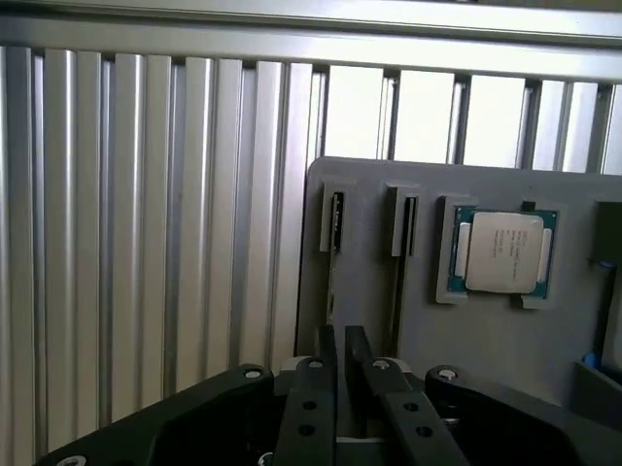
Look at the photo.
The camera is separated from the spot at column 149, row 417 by 8.4 centimeters.
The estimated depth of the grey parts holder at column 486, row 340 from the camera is 21.9 centimeters.
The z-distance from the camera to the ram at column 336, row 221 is 19.3 centimeters.
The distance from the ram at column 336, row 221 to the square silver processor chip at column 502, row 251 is 9.0 centimeters.
